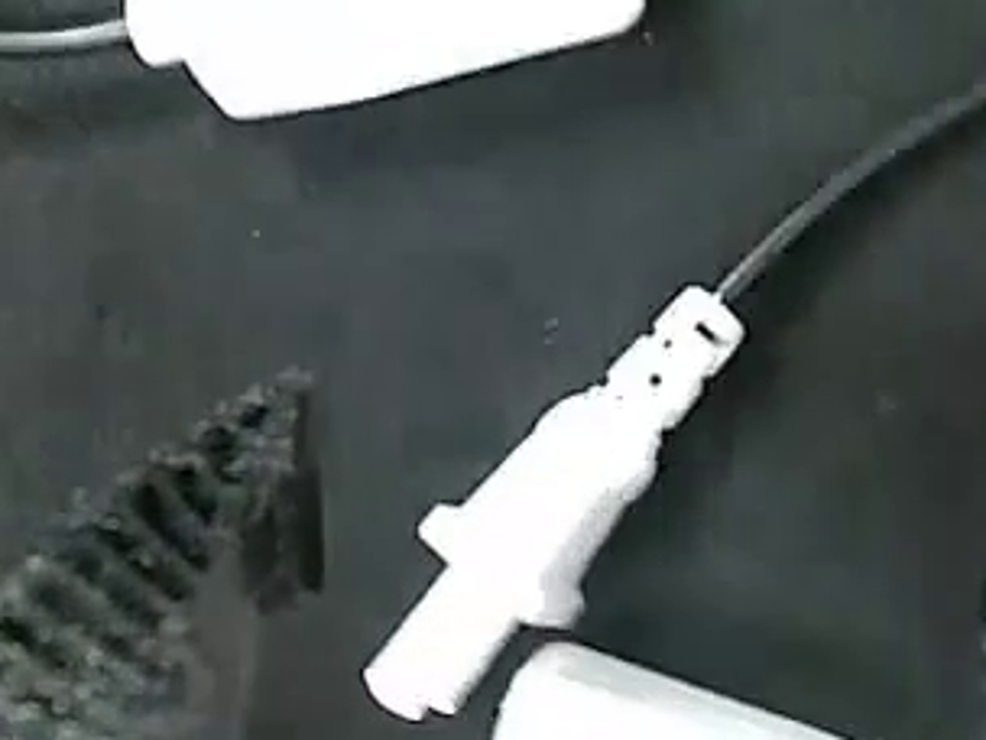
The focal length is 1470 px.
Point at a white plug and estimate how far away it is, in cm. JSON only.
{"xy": [514, 546], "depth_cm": 14.8}
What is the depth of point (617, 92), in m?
0.167
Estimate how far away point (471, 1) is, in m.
0.153
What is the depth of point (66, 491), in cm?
18.2
